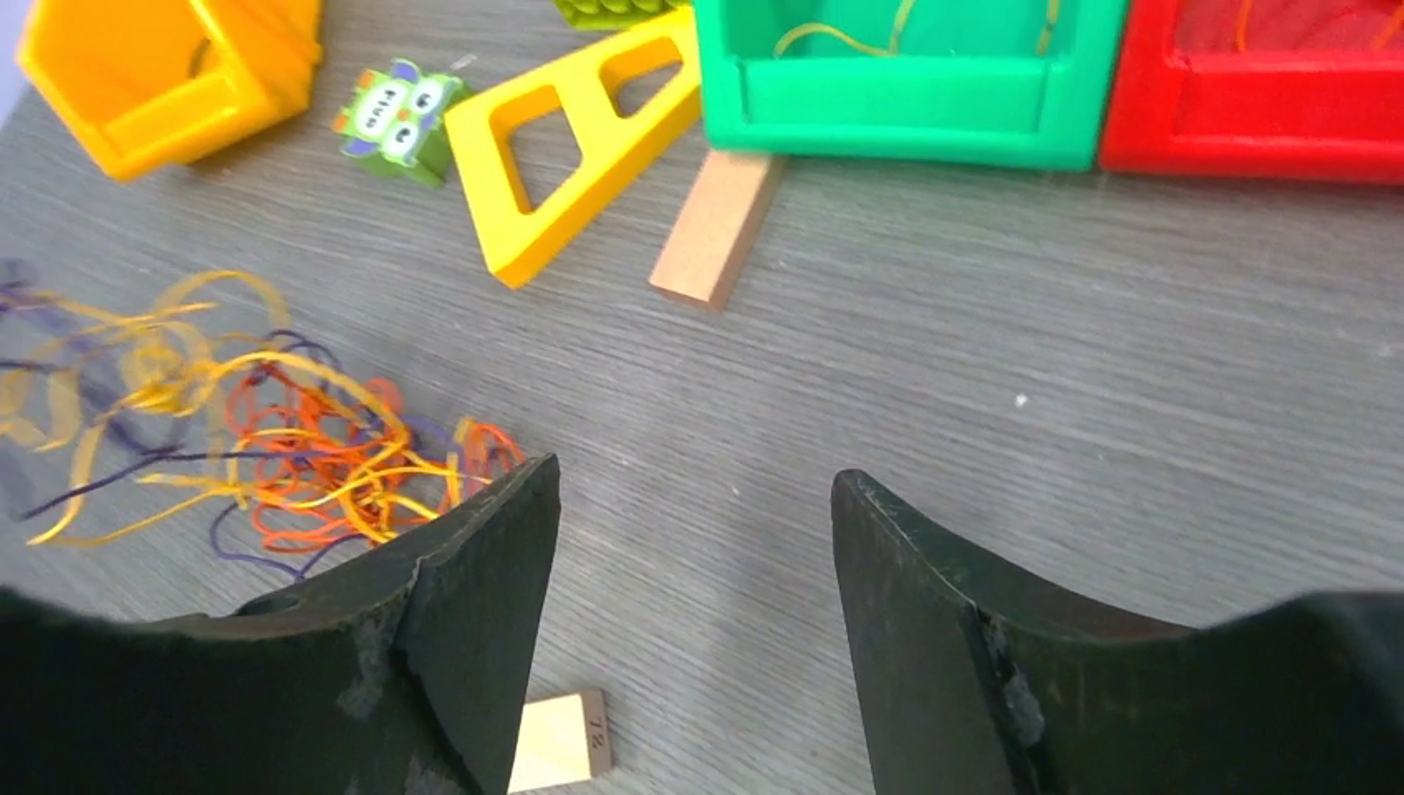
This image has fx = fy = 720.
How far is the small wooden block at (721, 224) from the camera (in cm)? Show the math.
True span ≈ 2.9 cm
Edge pixels: (683, 207), (754, 239)
Span in pixels = sqrt((754 - 683)^2 + (239 - 207)^2) = 78 px
Distance = focal length * true span / span in pixels = 720 * 2.9 / 78 = 26.8 cm
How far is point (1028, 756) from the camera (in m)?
0.06
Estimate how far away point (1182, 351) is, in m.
0.20
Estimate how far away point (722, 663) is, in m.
0.22
